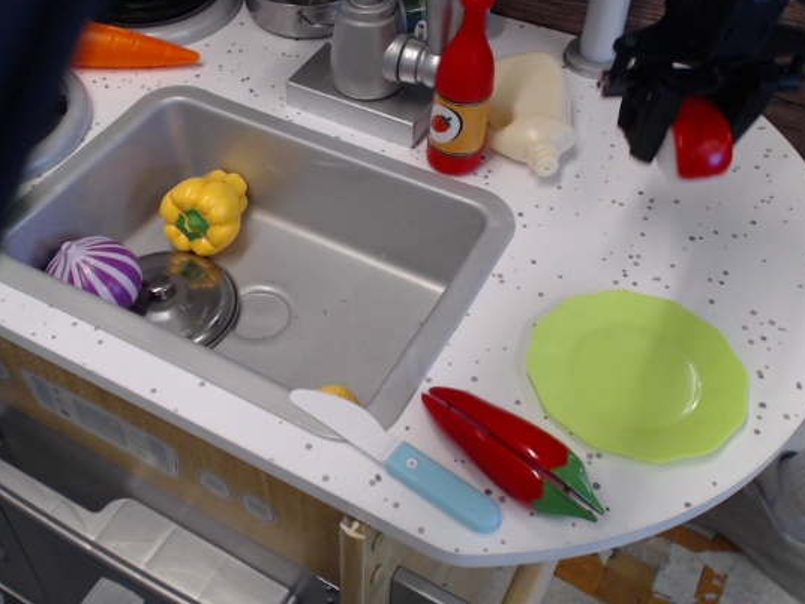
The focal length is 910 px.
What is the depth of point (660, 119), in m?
0.425
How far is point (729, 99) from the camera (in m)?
0.441
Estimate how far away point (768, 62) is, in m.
0.425
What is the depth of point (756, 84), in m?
0.425
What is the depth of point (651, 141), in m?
0.438
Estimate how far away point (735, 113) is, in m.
0.438
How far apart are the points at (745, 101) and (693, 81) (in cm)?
2.9
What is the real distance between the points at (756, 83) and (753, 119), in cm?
1.9
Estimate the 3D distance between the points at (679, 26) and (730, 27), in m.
0.030
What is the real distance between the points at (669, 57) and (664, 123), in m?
0.037
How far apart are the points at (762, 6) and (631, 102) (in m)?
0.079
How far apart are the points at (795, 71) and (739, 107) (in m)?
0.031
